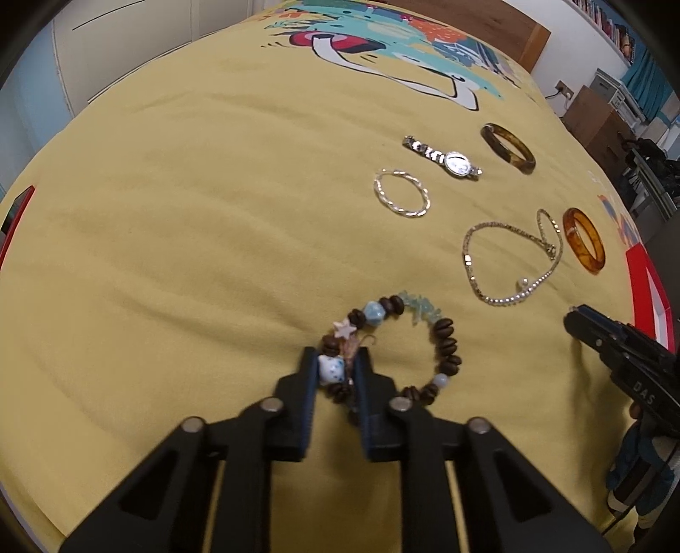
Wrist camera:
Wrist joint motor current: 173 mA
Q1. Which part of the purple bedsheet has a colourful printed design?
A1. The sheet is yellow, not purple, and the most visible print is near the headboard end.

Q2. Does the surface at (216, 232) or the surface at (333, 479) sit farther from the camera? Reply in plain English.
A2. Comparing how far the surface at (216, 232) and the surface at (333, 479) are from the camera, the farther is the surface at (216, 232).

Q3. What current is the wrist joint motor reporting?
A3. 173 mA

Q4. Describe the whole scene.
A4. Several accessories are spread out on a bed, with black gripper jaws reaching in from the bottom around one side of a beaded loop. A second black device marked "DAS" comes in from the right, where a gloved hand is partly visible. Furniture and a blue-green curtain can be seen in the background.

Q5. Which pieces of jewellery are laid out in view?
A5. There is a beaded bracelet, a twisted silver-coloured bangle, a wristwatch, two brown or amber bangles, and a thin chain with small beads.

